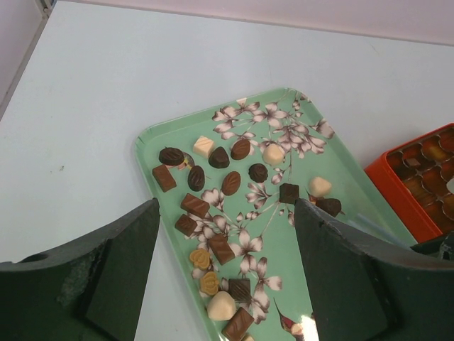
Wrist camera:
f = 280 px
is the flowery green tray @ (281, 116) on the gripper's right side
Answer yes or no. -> yes
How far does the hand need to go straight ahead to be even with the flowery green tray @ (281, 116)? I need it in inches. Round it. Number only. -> 12
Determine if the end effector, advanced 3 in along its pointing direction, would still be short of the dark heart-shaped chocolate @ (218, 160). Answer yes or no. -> yes
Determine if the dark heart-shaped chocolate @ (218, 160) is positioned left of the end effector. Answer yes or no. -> yes
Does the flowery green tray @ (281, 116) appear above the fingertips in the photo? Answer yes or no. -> yes
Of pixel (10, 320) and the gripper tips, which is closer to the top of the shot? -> the gripper tips
